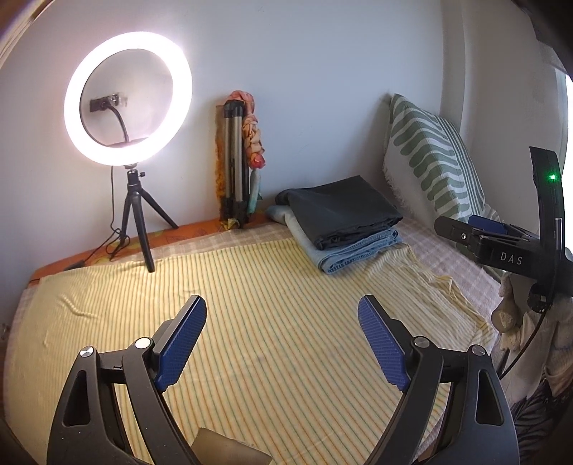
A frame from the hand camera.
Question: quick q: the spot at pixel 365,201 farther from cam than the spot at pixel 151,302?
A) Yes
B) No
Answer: A

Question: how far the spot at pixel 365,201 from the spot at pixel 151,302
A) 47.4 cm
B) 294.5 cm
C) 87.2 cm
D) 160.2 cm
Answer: A

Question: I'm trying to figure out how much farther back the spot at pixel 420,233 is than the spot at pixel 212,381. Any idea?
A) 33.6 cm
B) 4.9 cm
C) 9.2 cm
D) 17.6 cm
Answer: A

